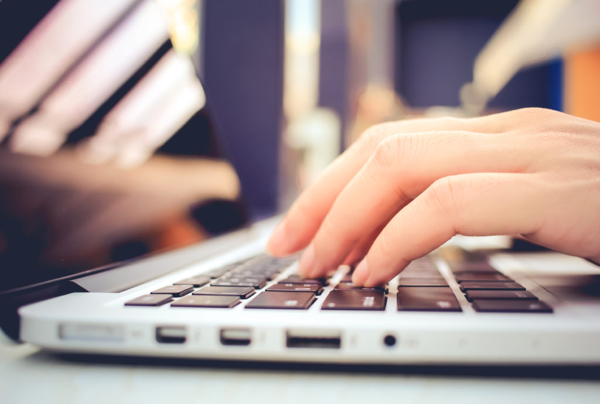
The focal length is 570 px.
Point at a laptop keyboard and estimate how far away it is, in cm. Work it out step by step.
Pixel: (344, 294)
Edge pixels: (128, 303), (551, 308)
Size in the image = sqrt((551 - 128)**2 + (308 - 303)**2) = 423 px
True size ~ 10.6 cm
Depth = focal length * true size / size in the image = 570 * 10.6 / 423 = 14.3 cm
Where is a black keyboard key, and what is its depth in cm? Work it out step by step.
Pixel: (510, 306)
Edge pixels: (473, 305), (551, 307)
Size in the image = sqrt((551 - 473)**2 + (307 - 305)**2) = 78 px
True size ~ 1.7 cm
Depth = focal length * true size / size in the image = 570 * 1.7 / 78 = 12.4 cm
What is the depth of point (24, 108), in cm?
16.2
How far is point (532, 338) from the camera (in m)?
0.11
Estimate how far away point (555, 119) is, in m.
0.17
